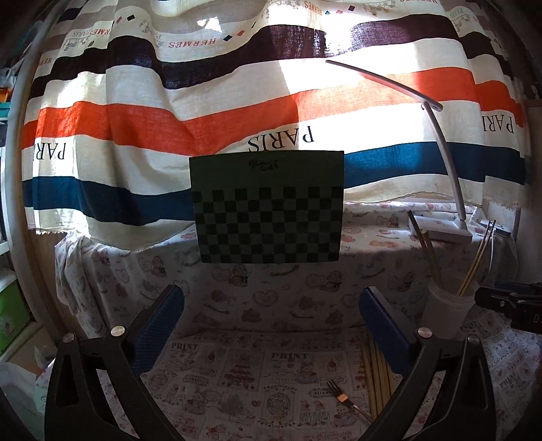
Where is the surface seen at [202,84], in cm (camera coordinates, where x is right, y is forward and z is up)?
(-10.3, 25.2, 21.7)

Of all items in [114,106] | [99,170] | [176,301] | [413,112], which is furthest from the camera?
[413,112]

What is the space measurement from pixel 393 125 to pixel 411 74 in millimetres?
121

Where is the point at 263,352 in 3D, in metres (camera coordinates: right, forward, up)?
(-0.009, 0.272, -0.188)

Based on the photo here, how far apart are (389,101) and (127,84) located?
44.0 cm

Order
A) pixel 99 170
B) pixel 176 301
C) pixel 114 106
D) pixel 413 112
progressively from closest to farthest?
pixel 176 301 → pixel 114 106 → pixel 99 170 → pixel 413 112

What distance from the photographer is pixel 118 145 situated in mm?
230

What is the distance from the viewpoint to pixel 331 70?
29.9cm

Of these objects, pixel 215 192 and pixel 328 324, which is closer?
pixel 215 192

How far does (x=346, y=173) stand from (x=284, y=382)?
354 mm

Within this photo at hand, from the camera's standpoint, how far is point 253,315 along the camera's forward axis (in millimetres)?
301

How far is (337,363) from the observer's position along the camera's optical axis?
0.779 ft

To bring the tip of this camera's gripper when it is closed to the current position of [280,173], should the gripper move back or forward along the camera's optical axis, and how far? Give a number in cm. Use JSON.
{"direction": "forward", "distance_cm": 8.6}

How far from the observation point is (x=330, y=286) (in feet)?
0.927

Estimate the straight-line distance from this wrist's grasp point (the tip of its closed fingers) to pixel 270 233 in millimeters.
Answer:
112

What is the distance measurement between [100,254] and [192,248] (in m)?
0.206

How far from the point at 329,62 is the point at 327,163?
10.15 inches

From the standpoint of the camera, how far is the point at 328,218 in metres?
0.230

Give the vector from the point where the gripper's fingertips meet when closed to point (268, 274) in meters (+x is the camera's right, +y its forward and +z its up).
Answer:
(-0.001, 0.148, -0.031)

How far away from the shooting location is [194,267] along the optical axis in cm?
28.1

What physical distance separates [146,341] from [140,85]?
1.054ft

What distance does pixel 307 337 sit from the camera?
0.297 meters

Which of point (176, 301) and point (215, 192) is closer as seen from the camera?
point (176, 301)

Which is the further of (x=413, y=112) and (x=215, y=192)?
(x=413, y=112)

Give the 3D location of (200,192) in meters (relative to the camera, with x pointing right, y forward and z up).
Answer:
(-0.079, 0.227, 0.039)

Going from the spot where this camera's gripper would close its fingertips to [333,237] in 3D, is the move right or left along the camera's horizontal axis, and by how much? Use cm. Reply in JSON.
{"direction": "right", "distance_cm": 7.6}

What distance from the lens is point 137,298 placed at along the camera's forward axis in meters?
0.313
